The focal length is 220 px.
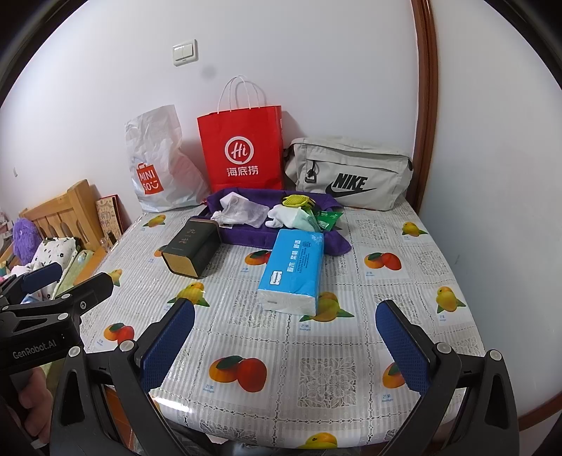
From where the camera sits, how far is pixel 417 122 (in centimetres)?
58.9

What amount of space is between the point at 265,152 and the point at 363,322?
1.638ft

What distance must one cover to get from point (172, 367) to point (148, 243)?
371 mm

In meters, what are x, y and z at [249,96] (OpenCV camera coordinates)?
(-0.115, -0.453, 0.578)

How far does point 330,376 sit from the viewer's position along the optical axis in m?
0.25

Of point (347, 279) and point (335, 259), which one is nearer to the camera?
point (347, 279)

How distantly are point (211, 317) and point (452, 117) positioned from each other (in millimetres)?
822

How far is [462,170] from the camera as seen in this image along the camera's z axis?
452 mm

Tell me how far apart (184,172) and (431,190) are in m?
0.83

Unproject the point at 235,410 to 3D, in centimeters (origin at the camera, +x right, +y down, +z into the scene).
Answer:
(-6.6, 22.7, 21.2)

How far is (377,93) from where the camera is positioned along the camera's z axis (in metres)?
0.55

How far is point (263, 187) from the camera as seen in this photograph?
645 mm

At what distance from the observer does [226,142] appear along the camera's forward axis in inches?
22.01

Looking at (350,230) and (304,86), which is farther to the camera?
(304,86)

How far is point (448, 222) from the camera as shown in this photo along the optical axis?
55.6 centimetres

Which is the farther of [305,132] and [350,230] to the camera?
[305,132]

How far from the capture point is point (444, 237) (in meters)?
0.58
